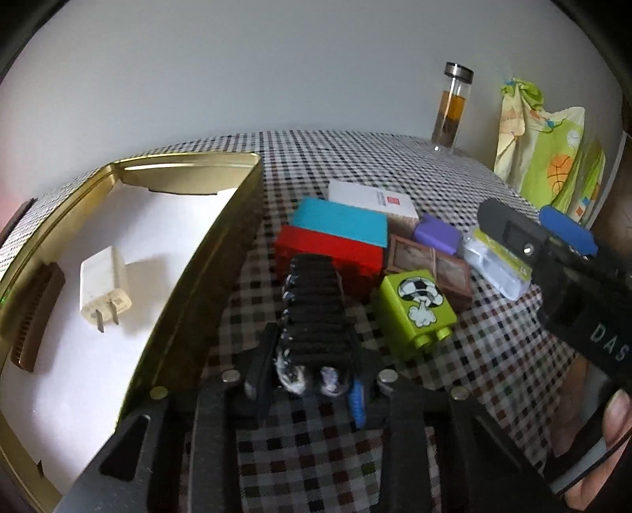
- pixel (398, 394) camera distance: 65 mm
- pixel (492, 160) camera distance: 523 mm
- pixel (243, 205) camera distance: 141 mm
